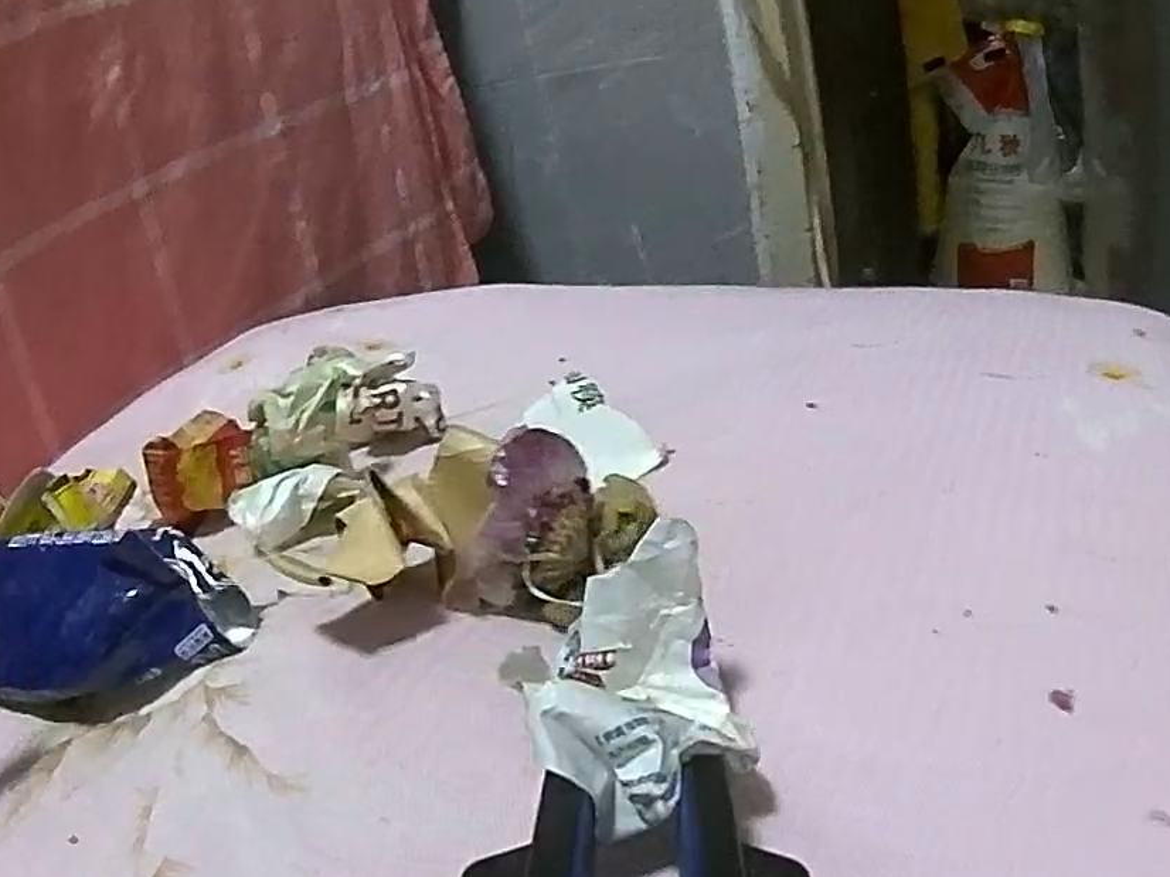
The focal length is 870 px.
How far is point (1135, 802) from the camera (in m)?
0.116
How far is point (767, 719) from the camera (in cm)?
14.9
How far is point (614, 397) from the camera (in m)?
0.271
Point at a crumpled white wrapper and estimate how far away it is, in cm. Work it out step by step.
Location: (645, 663)
Opposite edges: (527, 711), (712, 658)
Apparent size = sqrt((712 - 527)^2 + (711 - 658)^2) = 192 px
Actual size ≈ 3.1 cm
Distance = focal length * actual size / apparent size = 870 * 3.1 / 192 = 14.0 cm
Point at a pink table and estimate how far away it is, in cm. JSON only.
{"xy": [999, 592], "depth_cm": 16.1}
